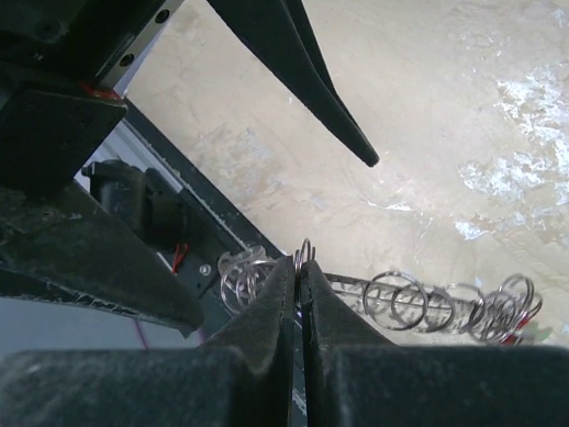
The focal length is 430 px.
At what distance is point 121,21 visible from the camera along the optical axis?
0.147 m

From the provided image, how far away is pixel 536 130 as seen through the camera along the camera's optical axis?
0.376 meters

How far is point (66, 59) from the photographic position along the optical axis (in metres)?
0.148

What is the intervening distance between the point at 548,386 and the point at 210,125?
1.908ft

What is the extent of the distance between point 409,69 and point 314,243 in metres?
0.210

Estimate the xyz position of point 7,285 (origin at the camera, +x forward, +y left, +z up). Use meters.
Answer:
(0.129, 0.081, -0.021)

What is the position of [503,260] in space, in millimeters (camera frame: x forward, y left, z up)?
(368, -192, -41)

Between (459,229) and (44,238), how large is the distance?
1.141ft

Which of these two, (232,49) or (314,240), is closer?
(314,240)

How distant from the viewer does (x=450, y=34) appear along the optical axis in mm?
436

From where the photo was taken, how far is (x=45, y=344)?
2.144 feet

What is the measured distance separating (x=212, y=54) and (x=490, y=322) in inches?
19.26

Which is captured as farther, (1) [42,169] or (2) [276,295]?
(1) [42,169]

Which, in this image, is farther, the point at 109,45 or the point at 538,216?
the point at 538,216

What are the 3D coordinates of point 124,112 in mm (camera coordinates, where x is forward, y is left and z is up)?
(168, 61, 39)

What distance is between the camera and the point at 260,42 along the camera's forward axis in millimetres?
108

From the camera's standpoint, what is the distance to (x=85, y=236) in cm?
15.4

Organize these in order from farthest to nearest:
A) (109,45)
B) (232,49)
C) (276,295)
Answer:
(232,49)
(109,45)
(276,295)

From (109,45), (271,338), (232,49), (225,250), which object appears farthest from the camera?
(232,49)

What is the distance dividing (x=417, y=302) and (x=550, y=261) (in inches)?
4.66

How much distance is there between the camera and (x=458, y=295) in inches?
15.03

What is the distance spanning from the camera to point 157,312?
0.503 feet

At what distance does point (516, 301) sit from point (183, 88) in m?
0.504
